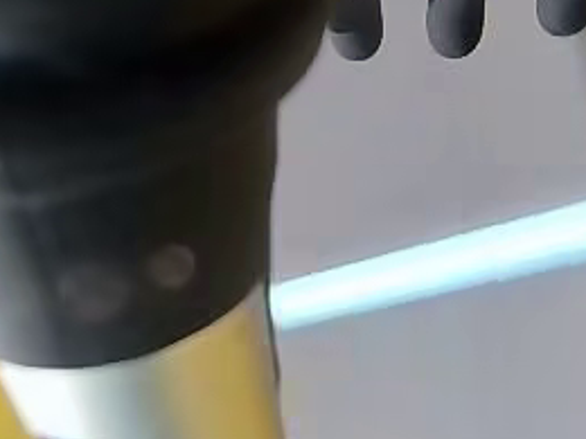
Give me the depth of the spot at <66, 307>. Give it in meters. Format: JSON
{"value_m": 0.070}

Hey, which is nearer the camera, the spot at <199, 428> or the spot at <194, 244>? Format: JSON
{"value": "spot at <194, 244>"}

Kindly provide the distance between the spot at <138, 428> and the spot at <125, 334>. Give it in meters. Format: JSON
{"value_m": 0.019}

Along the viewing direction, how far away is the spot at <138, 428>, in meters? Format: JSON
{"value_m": 0.088}

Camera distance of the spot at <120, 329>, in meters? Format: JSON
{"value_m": 0.074}

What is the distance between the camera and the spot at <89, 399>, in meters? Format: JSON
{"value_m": 0.079}

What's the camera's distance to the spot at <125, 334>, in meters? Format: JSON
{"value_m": 0.074}

